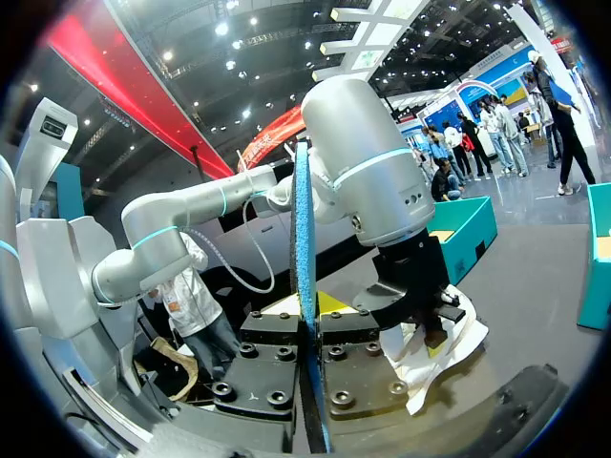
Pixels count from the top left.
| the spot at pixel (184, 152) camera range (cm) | 572.0 |
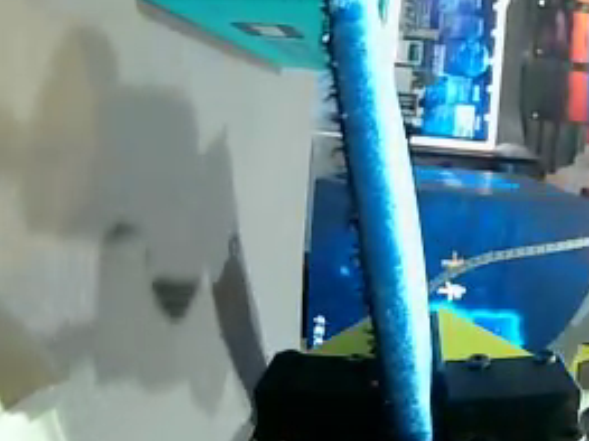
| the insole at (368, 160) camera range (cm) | 5.6 |
